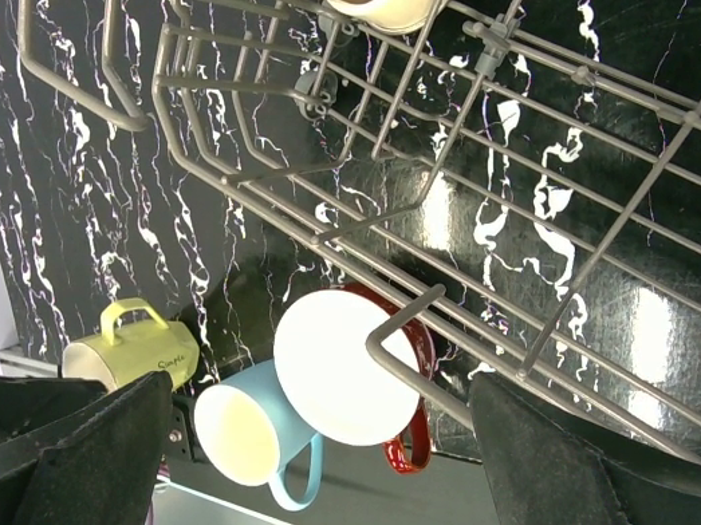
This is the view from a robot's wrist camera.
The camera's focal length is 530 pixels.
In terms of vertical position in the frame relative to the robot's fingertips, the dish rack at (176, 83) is further up.
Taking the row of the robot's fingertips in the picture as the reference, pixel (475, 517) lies below it.
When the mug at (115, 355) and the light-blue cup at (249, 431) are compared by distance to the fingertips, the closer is the light-blue cup.
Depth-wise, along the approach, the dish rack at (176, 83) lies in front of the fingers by 18.7 cm.
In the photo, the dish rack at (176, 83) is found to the left of the gripper.
